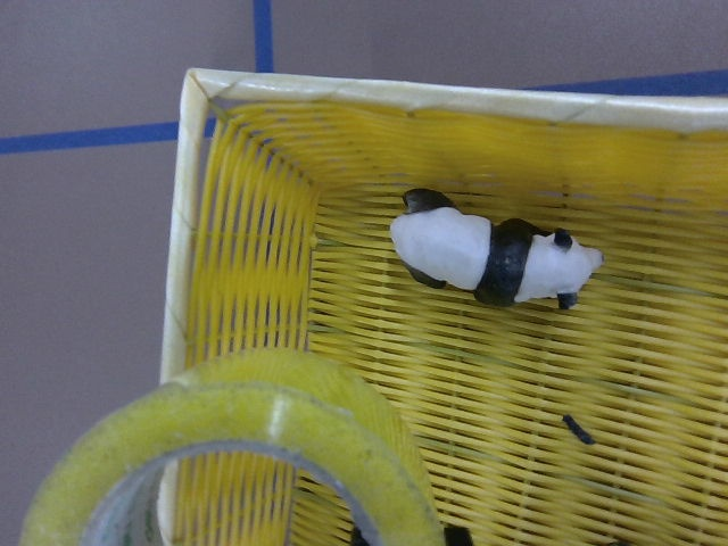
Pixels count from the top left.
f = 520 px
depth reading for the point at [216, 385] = 112 millimetres.
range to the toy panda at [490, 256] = 202 millimetres.
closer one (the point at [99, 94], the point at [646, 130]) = The point at [646, 130].
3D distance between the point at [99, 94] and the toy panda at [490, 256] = 250 millimetres.
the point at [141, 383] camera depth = 309 millimetres.
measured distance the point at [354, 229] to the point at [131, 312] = 146 millimetres.
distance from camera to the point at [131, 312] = 308 millimetres.
